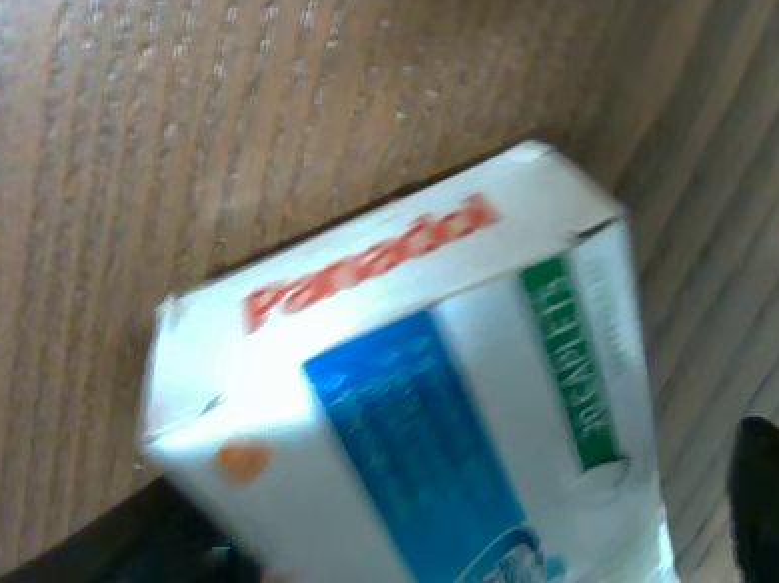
- State the lateral offset of the white Panadol box located at x=396, y=406 with respect to the gripper tips. Roughly is fine.
- 8 millimetres to the left
- So how far away from us is the white Panadol box located at x=396, y=406 in this picture?
(1) 121 millimetres (2) 65 millimetres
- (2)
- Which way, up or down in the wrist camera picture, should the jaws move so they point straight at the white Panadol box located at x=396, y=406?
(1) up (2) down
- (1)
